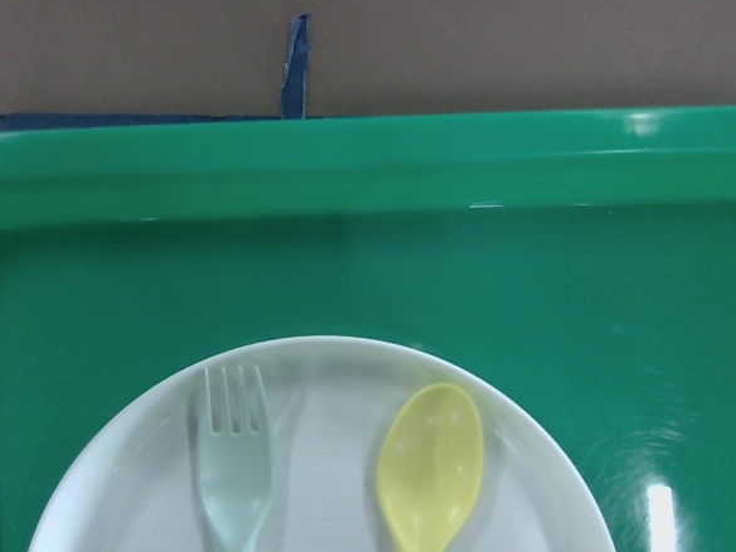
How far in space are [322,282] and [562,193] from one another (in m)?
0.088

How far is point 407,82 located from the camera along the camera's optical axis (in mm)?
204

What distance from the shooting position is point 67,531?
0.183 m

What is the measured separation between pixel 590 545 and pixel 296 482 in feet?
0.326

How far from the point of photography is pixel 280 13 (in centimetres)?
20.3

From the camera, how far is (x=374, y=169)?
0.576 feet

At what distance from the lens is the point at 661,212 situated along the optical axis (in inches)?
8.15

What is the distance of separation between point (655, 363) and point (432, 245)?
89 millimetres

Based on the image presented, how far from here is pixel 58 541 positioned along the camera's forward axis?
0.183 metres

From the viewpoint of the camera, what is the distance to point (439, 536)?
7.63 inches

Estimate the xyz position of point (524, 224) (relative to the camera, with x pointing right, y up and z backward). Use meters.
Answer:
(0.055, 0.018, -0.206)

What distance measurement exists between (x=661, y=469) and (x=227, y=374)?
0.153 metres

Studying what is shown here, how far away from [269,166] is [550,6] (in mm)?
117

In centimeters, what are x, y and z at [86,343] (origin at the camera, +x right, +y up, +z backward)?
(-9.5, -2.3, -19.8)

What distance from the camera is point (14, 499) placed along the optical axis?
19.4cm

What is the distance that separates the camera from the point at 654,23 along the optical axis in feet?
0.678

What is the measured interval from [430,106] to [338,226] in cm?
5.2

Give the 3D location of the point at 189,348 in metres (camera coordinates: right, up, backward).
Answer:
(-0.061, -0.025, -0.199)
